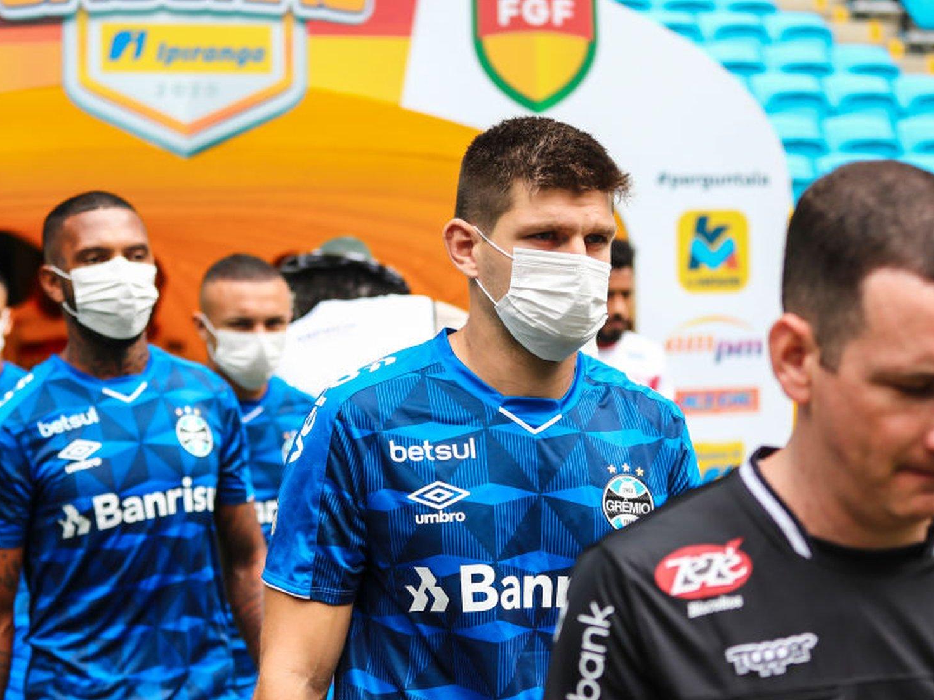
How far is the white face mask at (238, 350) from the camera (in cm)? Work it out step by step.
Edges: (202, 321), (285, 334)
True size: about 33.6 cm
Size in the image = sqrt((285 - 202)^2 + (334 - 321)^2) = 84 px
Focal length: about 1380 px
Distance = focal length * true size / size in the image = 1380 * 33.6 / 84 = 552.0 cm
